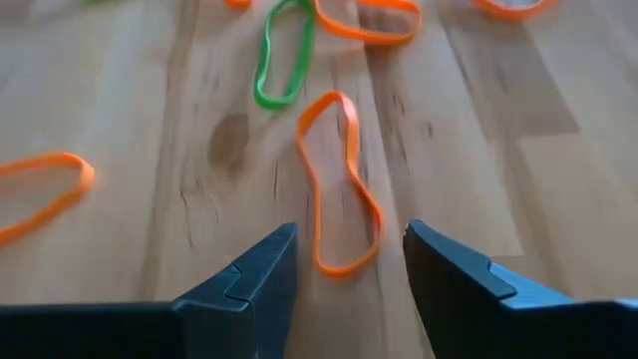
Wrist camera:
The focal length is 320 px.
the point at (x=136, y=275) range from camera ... 113 millimetres
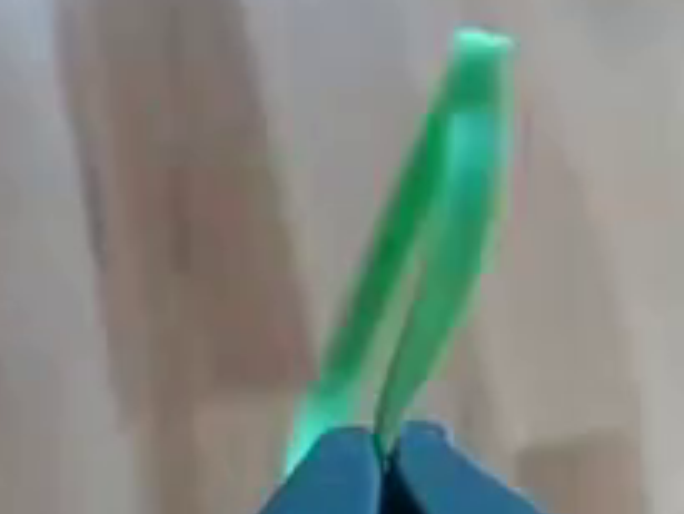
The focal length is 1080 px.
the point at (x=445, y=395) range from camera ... 234 millimetres
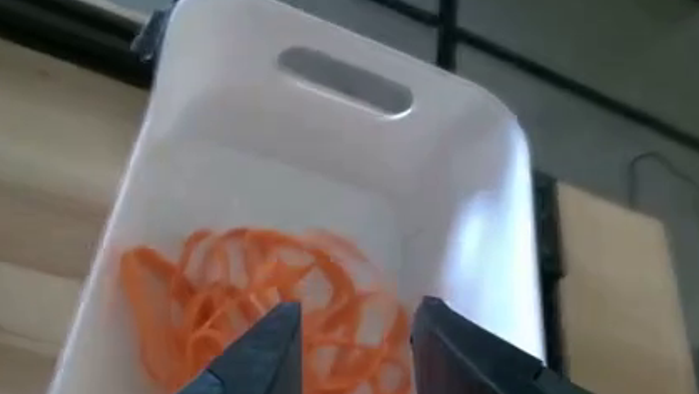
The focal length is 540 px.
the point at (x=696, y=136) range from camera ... 2276 millimetres
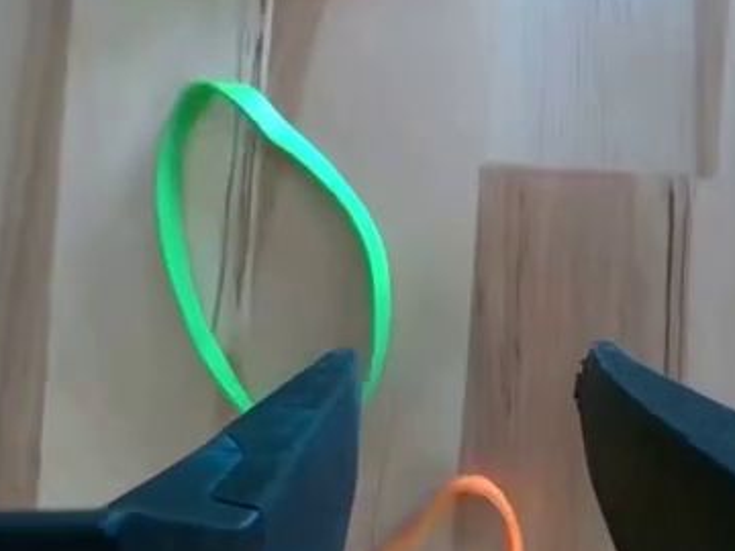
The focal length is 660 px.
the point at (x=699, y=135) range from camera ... 118 millimetres
